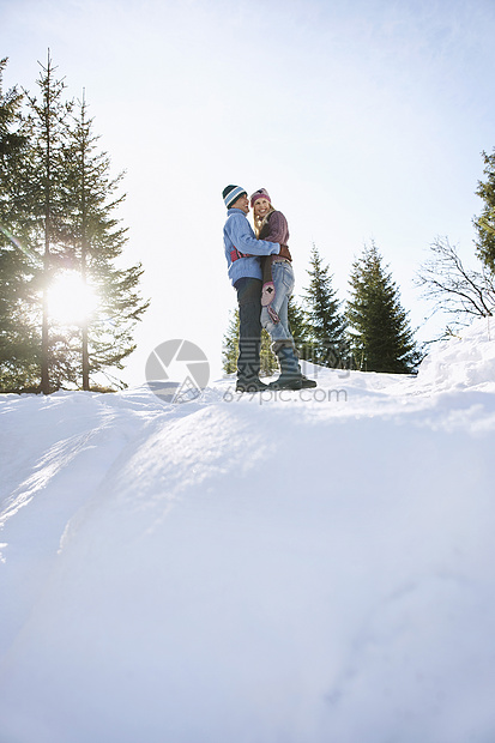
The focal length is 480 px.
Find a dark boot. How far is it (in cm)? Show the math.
Location: (287, 367)
Edges: (284, 340), (289, 388)
Span in the image = √((289 − 284)² + (388 − 340)²) = 48 px
True span ≈ 40.7 cm
Distance = focal length × true span ÷ span in the image = 480 × 40.7 ÷ 48 = 407.0 cm
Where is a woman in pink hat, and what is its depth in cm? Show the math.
Location: (277, 289)
Edges: (263, 188), (291, 387)
Span in the image = √((291 − 263)² + (387 − 188)²) = 201 px
True span ≈ 171.2 cm
Distance = focal length × true span ÷ span in the image = 480 × 171.2 ÷ 201 = 408.8 cm
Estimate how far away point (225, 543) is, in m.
1.690
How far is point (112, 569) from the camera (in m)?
1.721
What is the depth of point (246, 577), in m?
1.611
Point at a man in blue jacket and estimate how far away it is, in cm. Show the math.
Location: (246, 284)
Edges: (239, 186), (253, 390)
Span in the image = √((253 − 239)² + (390 − 186)²) = 204 px
True span ≈ 177.5 cm
Distance = focal length × true span ÷ span in the image = 480 × 177.5 ÷ 204 = 417.6 cm
